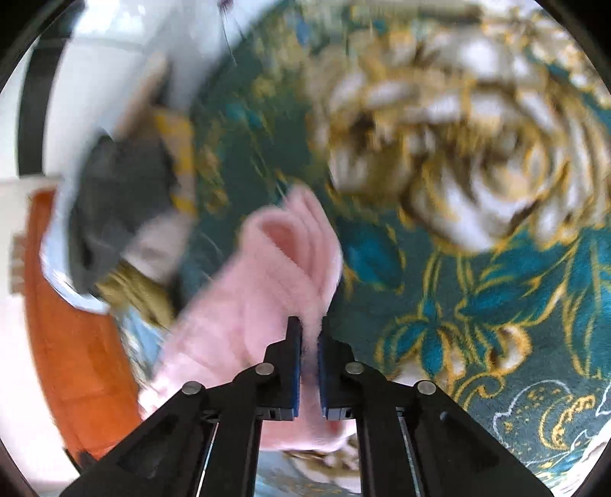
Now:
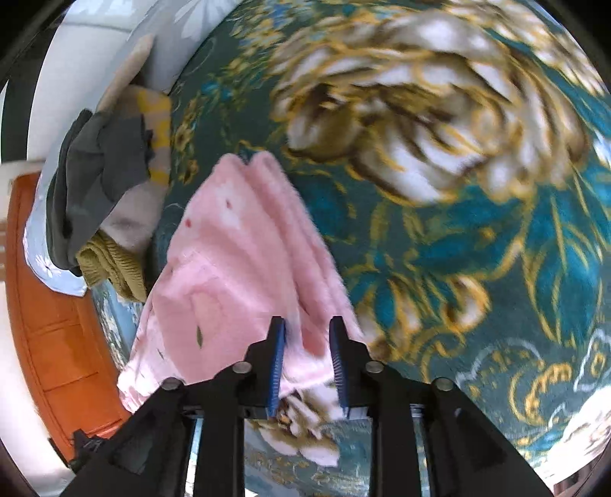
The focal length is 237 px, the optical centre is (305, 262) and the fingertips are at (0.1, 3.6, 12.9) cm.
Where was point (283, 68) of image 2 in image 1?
[317, 92]
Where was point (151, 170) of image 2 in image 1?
[173, 197]
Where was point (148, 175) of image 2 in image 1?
[170, 203]
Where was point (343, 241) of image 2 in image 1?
[393, 290]
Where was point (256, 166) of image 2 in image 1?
[296, 209]
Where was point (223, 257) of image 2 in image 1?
[257, 304]
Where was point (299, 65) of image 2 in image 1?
[336, 90]
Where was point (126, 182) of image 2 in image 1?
[148, 212]
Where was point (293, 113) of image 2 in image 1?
[333, 145]
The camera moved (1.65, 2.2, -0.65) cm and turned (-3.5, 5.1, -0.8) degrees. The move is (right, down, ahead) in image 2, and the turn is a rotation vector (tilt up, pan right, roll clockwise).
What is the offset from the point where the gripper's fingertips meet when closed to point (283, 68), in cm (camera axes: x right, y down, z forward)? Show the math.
In image 1: (317, 92)
Lens distortion: too large to triangulate
Depth ≈ 14.3 cm
Right of the camera ≈ -1.7 cm
Down from the camera ≈ -15.8 cm
Offset = (right, down, depth) - fingertips = (-1.7, -15.8, 14.3) - (0.1, 3.6, 12.9) = (-1.8, -19.4, 1.4) cm
Between the fingers? no
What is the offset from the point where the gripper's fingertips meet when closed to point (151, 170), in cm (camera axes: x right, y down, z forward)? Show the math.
In image 1: (173, 197)
Lens distortion: too large to triangulate
Depth ≈ 22.4 cm
Right of the camera ≈ -18.5 cm
Down from the camera ≈ -11.1 cm
Offset = (right, down, depth) - fingertips = (-18.5, -11.1, 22.4) - (0.1, 3.6, 12.9) = (-18.6, -14.7, 9.5) cm
Between the fingers? no
